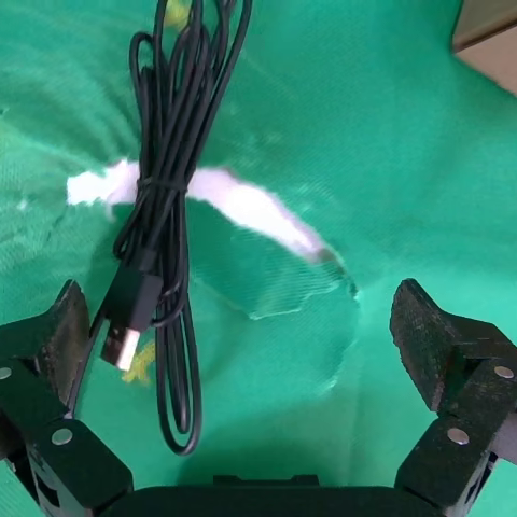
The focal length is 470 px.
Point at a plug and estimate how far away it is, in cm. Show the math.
Location: (133, 295)
Endpoints: (106, 360), (143, 272)
Size in pixels = √((143 - 106)² + (360 - 272)²) = 95 px
Physical size ≈ 2.9 cm
Distance from the camera = focal length · physical size / size in pixels = 470 · 2.9 / 95 = 14.3 cm
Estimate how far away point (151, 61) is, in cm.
14.7
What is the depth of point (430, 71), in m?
0.183
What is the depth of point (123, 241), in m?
0.143
